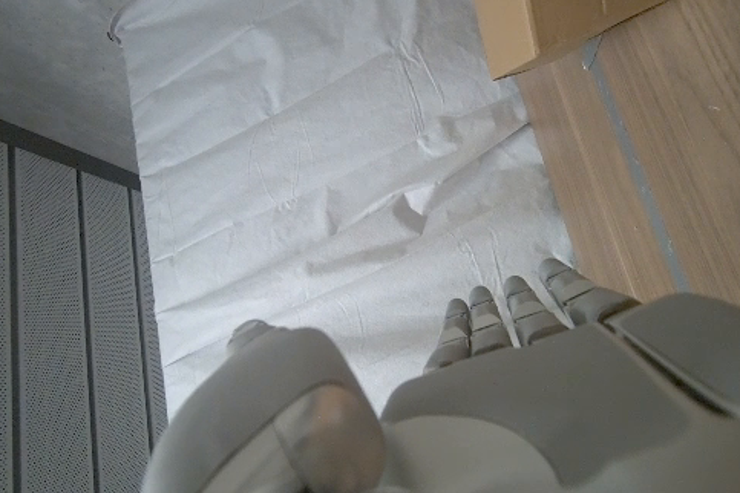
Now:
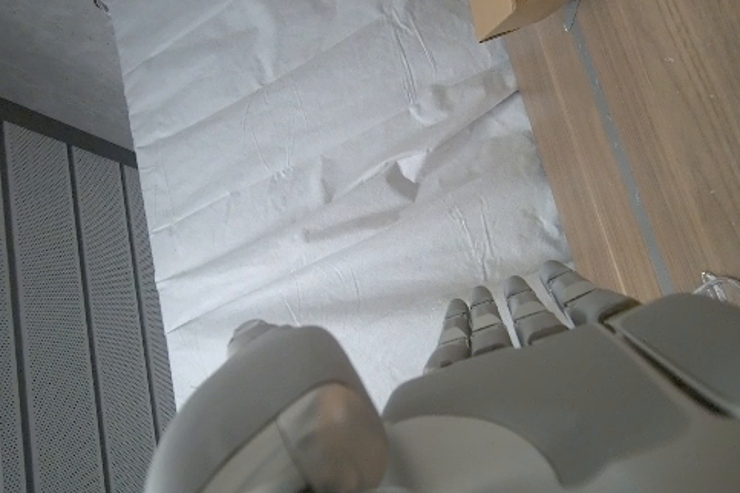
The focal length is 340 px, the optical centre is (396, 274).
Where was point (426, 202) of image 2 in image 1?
[434, 236]
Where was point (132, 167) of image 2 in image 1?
[139, 193]
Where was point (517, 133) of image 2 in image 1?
[528, 166]
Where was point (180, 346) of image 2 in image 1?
[176, 381]
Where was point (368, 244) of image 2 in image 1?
[373, 278]
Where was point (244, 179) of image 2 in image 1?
[248, 209]
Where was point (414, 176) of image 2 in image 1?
[422, 209]
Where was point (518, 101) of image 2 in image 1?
[529, 134]
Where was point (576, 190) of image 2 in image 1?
[595, 230]
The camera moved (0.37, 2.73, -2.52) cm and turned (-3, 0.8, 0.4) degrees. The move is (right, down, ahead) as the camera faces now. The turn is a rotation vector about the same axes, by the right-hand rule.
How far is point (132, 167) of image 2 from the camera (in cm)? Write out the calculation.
Match in image 1: (139, 193)
Lens distortion: small, but non-square pixels can throw off triangulation
Depth by eye ≈ 155.8 cm
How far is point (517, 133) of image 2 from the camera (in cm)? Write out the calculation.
Match in image 1: (528, 166)
Lens distortion: small, but non-square pixels can throw off triangulation
Depth by eye ≈ 61.4 cm
